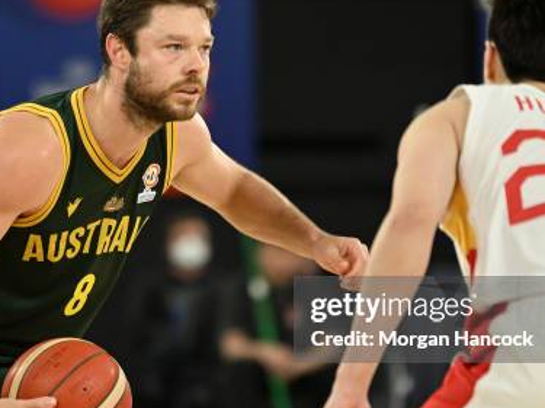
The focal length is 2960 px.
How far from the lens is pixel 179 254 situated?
21.2 metres

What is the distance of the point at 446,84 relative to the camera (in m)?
22.9

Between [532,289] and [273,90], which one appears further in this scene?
[273,90]

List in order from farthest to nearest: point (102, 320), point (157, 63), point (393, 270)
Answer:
point (102, 320), point (157, 63), point (393, 270)

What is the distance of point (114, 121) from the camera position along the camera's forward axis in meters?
8.36

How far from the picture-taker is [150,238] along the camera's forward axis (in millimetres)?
22735

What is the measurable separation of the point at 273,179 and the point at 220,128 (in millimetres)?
583

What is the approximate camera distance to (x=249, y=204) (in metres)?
9.28

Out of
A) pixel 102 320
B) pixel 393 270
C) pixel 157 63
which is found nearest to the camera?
pixel 393 270

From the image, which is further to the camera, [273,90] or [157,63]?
[273,90]

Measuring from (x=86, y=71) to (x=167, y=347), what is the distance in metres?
2.90

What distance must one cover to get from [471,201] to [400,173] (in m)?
0.21

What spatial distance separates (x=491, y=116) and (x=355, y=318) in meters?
0.59

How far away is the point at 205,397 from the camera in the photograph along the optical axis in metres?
19.8

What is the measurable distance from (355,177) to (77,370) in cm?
1502

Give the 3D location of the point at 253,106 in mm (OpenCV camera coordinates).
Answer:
(-145, -745, 22662)

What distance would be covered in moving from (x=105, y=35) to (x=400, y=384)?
10.8m

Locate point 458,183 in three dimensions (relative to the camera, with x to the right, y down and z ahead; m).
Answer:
(0.45, -0.05, 7.16)

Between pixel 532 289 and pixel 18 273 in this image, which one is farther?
pixel 18 273

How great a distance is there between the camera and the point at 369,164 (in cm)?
2272

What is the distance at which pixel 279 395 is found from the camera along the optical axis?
19.8 m

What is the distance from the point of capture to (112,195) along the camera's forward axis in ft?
27.8

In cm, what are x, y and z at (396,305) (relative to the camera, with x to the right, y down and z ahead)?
(29, 24, 692)
